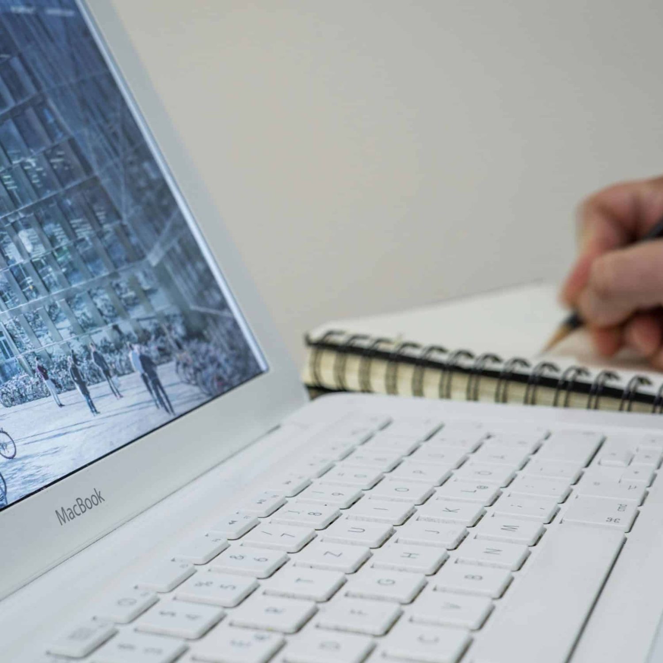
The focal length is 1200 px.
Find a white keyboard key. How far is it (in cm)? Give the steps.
Pixel: (272, 613)
Opposite edges: (229, 615), (315, 612)
Size in the image = √((315 − 229)² + (615 − 612)²) = 86 px
Actual size ≈ 1.6 cm
Distance from the camera = focal length × actual size / size in the image = 1200 × 1.6 / 86 = 22.3 cm
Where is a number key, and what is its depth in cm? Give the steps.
Pixel: (249, 562)
Opposite edges: (213, 562), (287, 560)
Size in the image = √((287 − 213)² + (562 − 560)²) = 74 px
Actual size ≈ 1.5 cm
Distance from the camera = focal length × actual size / size in the image = 1200 × 1.5 / 74 = 24.3 cm
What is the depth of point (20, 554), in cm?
25.5
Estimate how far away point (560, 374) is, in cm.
34.3
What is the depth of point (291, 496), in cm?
27.5
